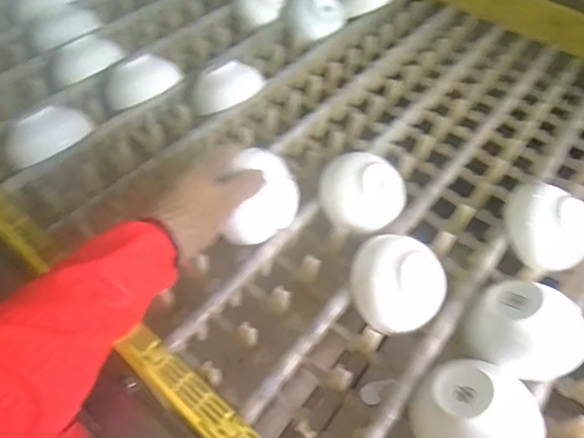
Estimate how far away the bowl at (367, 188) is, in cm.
54.6
